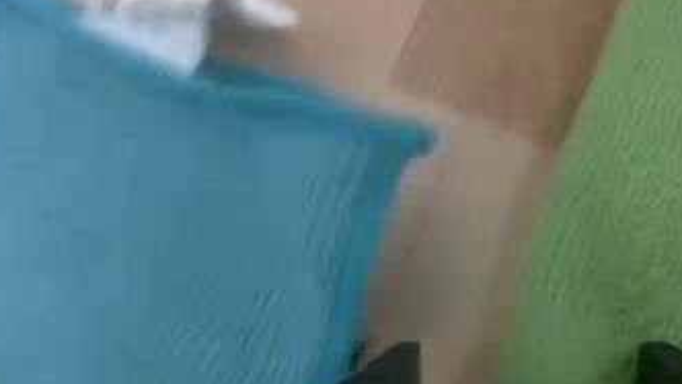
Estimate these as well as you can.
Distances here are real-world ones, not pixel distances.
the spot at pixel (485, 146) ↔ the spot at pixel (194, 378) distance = 0.064 m
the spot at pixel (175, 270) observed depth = 0.110 m
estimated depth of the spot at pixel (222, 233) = 0.110 m
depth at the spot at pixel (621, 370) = 0.104 m
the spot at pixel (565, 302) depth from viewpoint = 0.108 m
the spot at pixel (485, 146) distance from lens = 0.122 m
